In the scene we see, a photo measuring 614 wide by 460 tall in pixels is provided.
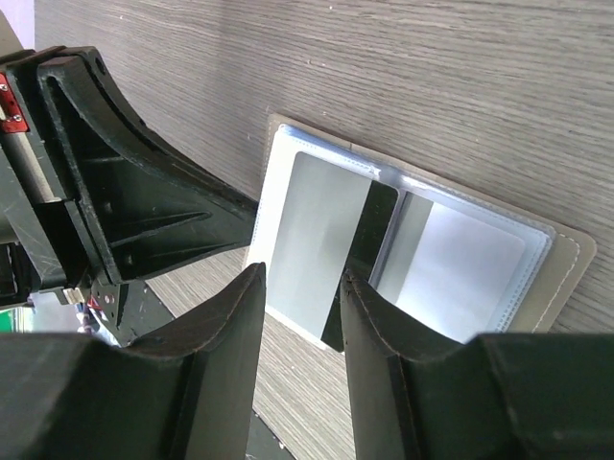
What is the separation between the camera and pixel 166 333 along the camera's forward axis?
8.1cm

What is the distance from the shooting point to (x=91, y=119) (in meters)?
0.140

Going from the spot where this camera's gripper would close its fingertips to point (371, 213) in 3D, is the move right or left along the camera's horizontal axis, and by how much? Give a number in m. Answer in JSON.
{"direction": "right", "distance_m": 0.030}

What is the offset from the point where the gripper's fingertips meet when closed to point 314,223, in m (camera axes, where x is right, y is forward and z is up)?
(0.006, 0.034, 0.021)

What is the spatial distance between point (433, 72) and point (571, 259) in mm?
86

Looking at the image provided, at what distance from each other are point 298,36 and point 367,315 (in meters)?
0.158

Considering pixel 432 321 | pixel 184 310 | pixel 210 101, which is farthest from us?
pixel 184 310

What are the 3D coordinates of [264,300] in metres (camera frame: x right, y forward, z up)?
(-0.017, 0.142, -0.027)

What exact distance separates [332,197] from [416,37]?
75 mm

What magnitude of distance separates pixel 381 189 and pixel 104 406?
0.134 m

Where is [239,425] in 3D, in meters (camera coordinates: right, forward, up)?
(-0.018, 0.095, -0.050)

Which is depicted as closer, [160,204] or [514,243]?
[514,243]

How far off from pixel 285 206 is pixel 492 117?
102 mm

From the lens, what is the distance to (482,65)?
0.137 metres

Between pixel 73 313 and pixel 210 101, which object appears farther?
pixel 73 313

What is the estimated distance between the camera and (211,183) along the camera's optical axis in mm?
189

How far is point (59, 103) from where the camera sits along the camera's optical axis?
0.447ft

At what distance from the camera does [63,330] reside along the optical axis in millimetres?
574

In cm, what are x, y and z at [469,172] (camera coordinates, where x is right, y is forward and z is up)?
(6.2, 14.4, 2.2)

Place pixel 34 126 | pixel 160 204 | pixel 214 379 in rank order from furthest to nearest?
pixel 160 204 → pixel 34 126 → pixel 214 379

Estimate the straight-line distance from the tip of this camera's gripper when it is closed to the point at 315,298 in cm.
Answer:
4.2

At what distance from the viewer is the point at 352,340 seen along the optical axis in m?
0.106

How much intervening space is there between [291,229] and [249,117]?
0.079 m

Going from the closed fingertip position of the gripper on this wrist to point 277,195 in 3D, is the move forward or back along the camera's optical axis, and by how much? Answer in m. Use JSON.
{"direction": "forward", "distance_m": 0.046}

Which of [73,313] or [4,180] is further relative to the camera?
[73,313]

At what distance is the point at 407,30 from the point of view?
0.154 meters

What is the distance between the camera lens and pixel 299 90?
0.645 feet
